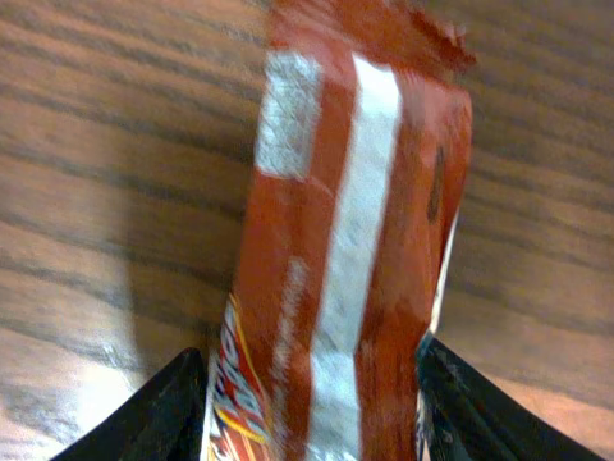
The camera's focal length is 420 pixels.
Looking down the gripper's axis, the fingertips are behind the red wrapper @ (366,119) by 0.6 inches.
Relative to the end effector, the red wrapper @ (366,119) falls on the right.
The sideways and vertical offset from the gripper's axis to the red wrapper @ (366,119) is 0.6 inches right and 2.2 inches up.
